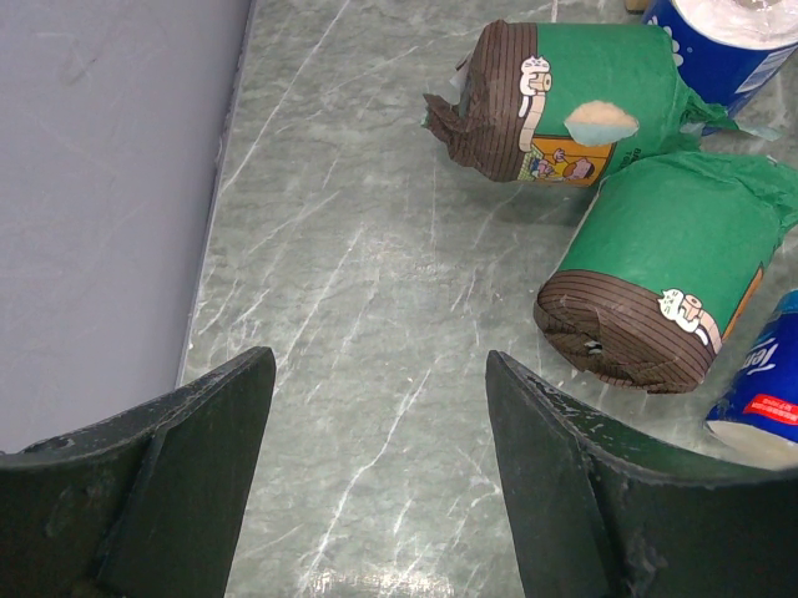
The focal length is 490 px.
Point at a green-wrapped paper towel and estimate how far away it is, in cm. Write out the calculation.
Pixel: (652, 285)
Endpoints: (597, 373), (729, 154)
Size in the image = √((729 − 597)² + (373 − 154)²) = 256 px
Physical size ≈ 16.0 cm
Depth = focal length × physical size / size in the image = 490 × 16.0 / 256 = 30.6 cm
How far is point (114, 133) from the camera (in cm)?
32.8
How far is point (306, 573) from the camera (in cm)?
36.2
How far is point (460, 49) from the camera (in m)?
0.440
